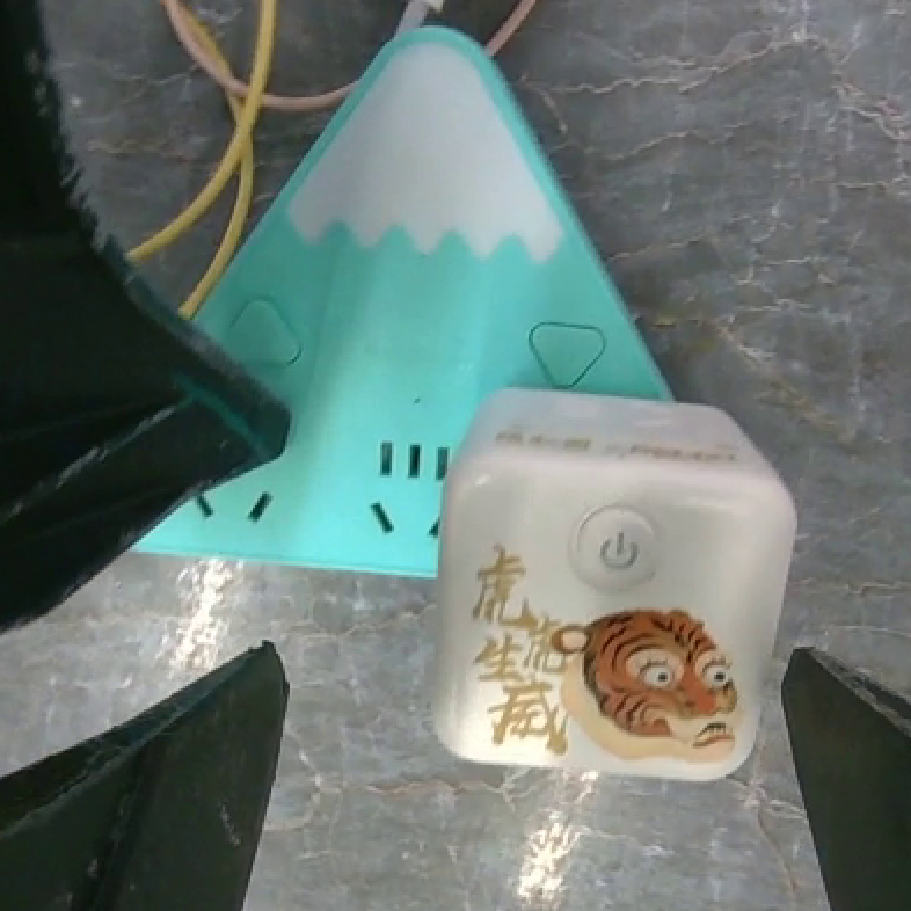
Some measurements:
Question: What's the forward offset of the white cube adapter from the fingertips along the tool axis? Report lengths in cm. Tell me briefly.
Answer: I'd say 1.0 cm.

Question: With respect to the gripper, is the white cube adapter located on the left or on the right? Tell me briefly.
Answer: Right!

